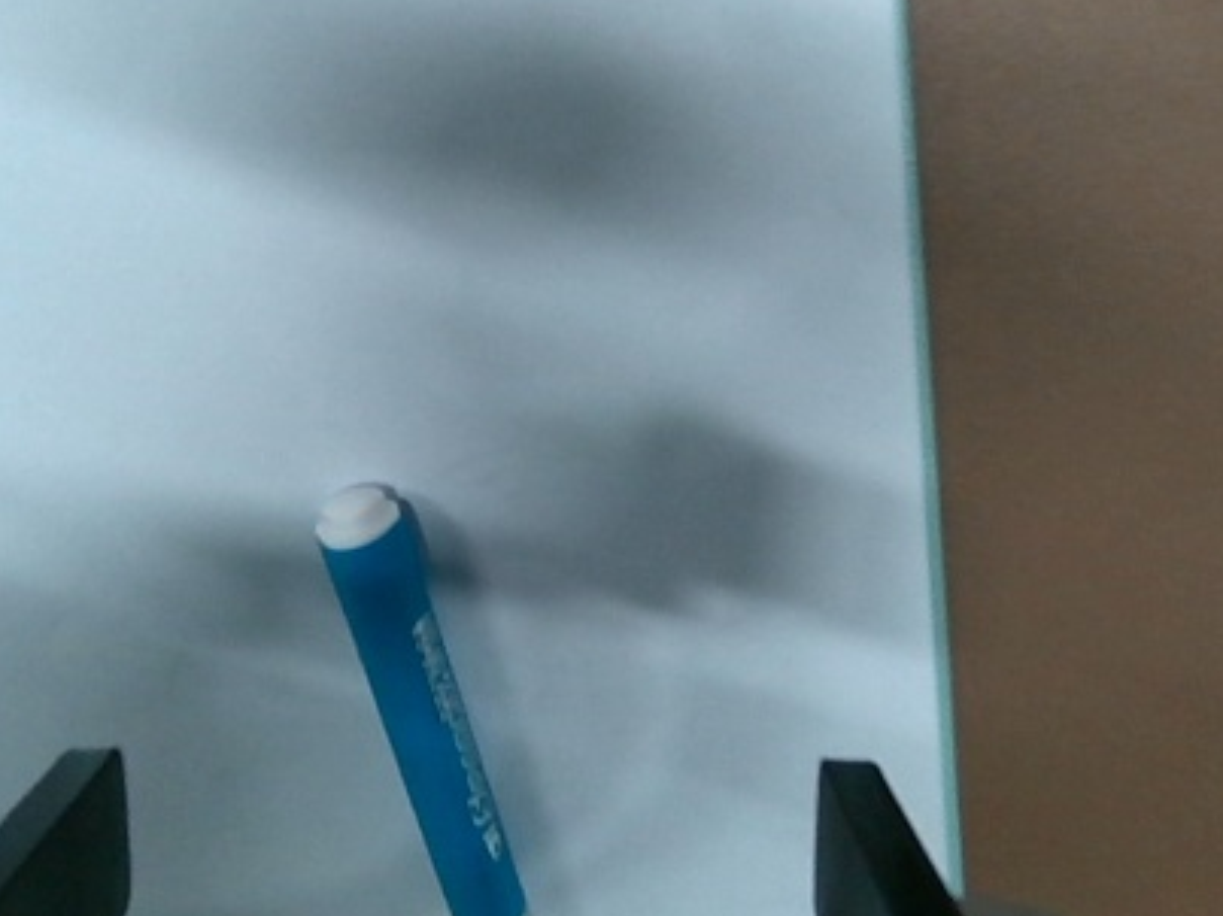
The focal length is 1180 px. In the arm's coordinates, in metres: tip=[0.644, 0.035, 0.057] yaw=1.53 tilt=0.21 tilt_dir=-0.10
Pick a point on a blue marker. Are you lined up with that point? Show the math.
Blue marker: pixel (429, 732)
Where the gripper would land: (502, 579)
Error right in the image ≈ -0.014 m
Error up in the image ≈ -0.024 m
Image right, in the arm's axes = (cos(yaw), sin(yaw)) = (cos(1.53), sin(1.53)) = (0.041, 0.999)
Image up, in the arm's axes = (-sin(yaw), cos(yaw)) = (-0.999, 0.041)
Move = error right × image right + error up × image up = -0.014 × (0.041, 0.999) + (-0.024) × (-0.999, 0.041) = (0.023, -0.015) m
Target = tip + move = (0.644, 0.035) + (0.023, -0.015) = (0.667, 0.020) m
Distance to move = √(0.023² + (-0.015)²) = 0.027 m
Lined up (within 0.02 m)? 0.027 ≥ 0.02, so no
